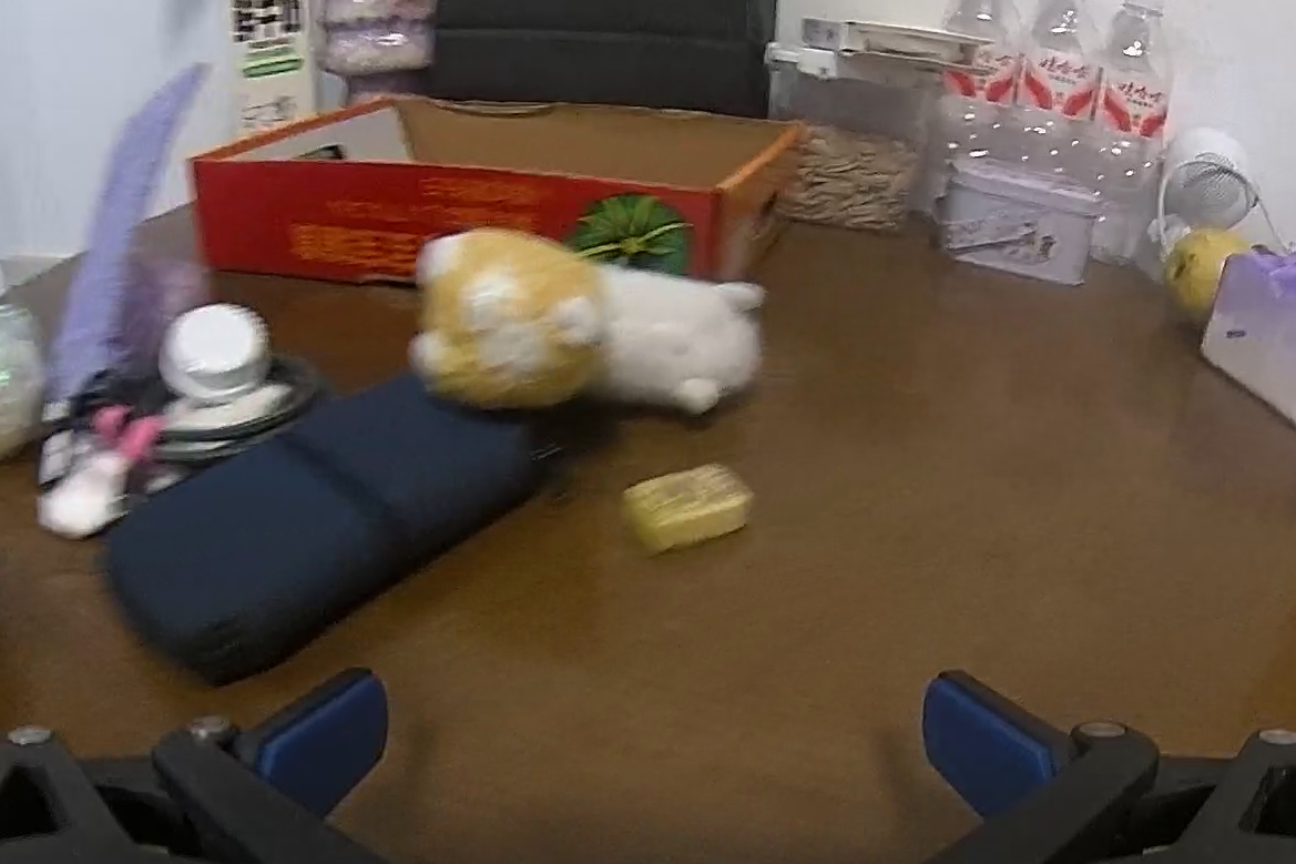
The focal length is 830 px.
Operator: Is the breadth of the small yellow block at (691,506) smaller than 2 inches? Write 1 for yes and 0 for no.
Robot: 1
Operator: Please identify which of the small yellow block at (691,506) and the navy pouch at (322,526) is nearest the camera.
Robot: the navy pouch
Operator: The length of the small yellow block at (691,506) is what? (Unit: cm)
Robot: about 3.9 centimetres
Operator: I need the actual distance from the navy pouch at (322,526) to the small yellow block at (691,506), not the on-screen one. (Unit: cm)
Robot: about 10.6 centimetres
